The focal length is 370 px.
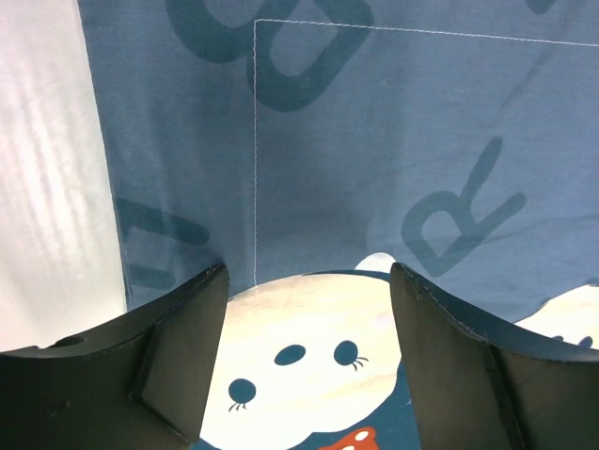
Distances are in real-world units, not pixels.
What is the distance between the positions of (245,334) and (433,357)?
9.3 cm

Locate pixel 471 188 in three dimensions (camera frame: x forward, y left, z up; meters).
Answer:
(0.155, -0.074, 0.015)

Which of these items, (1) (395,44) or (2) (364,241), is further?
(2) (364,241)

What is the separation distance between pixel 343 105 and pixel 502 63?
0.061 m

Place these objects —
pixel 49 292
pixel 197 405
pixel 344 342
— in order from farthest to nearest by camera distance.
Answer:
pixel 344 342 > pixel 49 292 > pixel 197 405

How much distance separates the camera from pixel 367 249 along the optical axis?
158mm

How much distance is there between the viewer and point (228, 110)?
0.384 feet

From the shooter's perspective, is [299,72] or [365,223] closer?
[299,72]

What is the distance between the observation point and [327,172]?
0.136 m

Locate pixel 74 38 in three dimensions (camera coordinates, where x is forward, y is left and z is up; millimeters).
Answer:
(100, 61, 51)

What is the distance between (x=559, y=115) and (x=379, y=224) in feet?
0.281

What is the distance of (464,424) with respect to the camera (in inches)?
3.06

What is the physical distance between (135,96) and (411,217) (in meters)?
0.113

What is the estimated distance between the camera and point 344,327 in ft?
0.586

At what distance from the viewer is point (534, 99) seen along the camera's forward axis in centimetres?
14.1

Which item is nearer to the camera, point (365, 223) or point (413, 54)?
point (413, 54)

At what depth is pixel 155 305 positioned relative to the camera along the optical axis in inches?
3.95

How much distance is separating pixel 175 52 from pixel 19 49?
0.130 ft

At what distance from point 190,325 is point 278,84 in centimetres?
7.8

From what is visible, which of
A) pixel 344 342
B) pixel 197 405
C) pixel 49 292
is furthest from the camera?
pixel 344 342

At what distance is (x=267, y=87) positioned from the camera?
116mm

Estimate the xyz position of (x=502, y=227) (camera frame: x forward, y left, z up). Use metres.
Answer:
(0.170, -0.095, -0.001)

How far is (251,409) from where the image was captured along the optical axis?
193 mm
